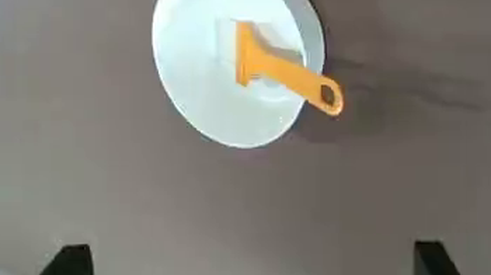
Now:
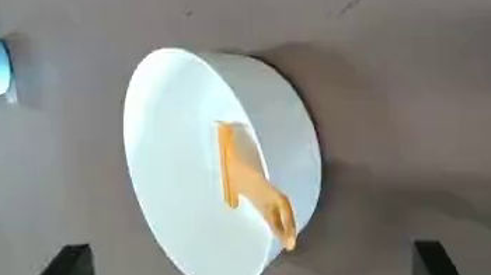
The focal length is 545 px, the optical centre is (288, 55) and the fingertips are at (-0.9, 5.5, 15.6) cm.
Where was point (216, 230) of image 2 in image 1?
[229, 101]
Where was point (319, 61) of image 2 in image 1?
out of view
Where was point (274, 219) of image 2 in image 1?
[321, 96]
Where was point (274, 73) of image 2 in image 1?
out of view
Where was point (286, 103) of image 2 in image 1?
[308, 11]
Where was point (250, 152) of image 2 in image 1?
[267, 45]
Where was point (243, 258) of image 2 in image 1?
[256, 124]
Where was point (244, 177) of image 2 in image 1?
[270, 63]
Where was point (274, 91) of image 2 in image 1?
[303, 3]
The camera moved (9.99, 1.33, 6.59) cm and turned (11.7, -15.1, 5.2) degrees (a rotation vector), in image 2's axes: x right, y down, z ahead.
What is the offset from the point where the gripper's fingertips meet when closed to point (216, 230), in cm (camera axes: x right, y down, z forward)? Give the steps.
Match in image 1: (229, 101)
Lens distortion: small
With the camera's turn undone = (229, 101) rotated by (-11.7, 15.1, -5.2) degrees = (384, 217)
Disparity in x = 384 - 216 = 168 px
Pixels from centre = 384 - 288 = 96 px
Depth = (focal length * move right - pixels from centre * move ahead) / disparity = (545 * 9.99 - 96 * 6.59) / 168 = (5444.55 - 632.64) / 168 = 4811.91 / 168 = 28.6 cm
Right of the camera = (x - centre x) * depth / focal length = (216 - 288) * 28.6 / 545 = -3.8 cm
Down from the camera = (y - centre y) * depth / focal length = (230 - 55) * 28.6 / 545 = 9.2 cm
From the fingertips = (right, down, depth) - fingertips = (-3.8, 9.2, 28.6) - (-0.9, 5.5, 15.6) = (-2.9, 3.7, 13.0) cm
Between the fingers? no
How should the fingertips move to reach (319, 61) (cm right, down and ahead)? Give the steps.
Match in image 1: out of view, so can't triangulate
Depth by eye ≈ 25.3 cm
Right of the camera = (x - centre x) * depth / focal length = (319 - 288) * 25.3 / 545 = 1.4 cm
Down from the camera = (y - centre y) * depth / focal length = (61 - 55) * 25.3 / 545 = 0.3 cm
From the fingertips = (right, down, depth) - fingertips = (1.4, 0.3, 25.3) - (-0.9, 5.5, 15.6) = (2.3, -5.2, 9.7) cm
Between the fingers? no
